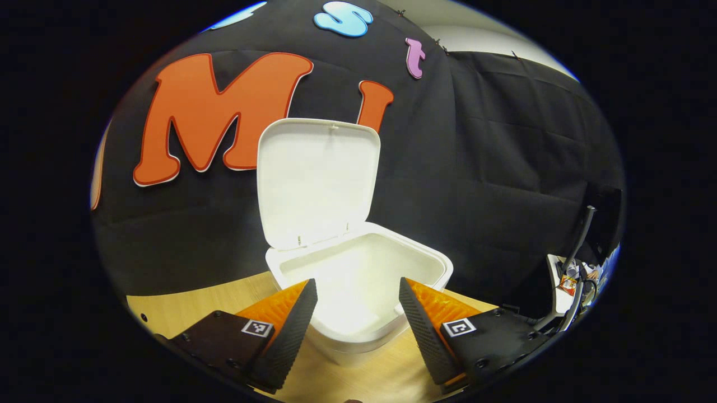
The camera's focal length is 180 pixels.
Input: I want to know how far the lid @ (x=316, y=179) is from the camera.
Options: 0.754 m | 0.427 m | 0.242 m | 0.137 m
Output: 0.242 m
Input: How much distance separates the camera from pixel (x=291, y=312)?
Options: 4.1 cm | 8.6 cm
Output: 8.6 cm
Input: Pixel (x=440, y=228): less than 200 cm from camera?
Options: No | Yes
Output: Yes
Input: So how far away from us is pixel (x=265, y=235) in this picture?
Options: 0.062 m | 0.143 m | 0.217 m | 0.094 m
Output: 0.217 m
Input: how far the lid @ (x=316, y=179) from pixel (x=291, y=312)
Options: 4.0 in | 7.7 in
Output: 7.7 in
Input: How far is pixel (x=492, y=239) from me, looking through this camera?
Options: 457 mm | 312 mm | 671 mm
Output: 671 mm
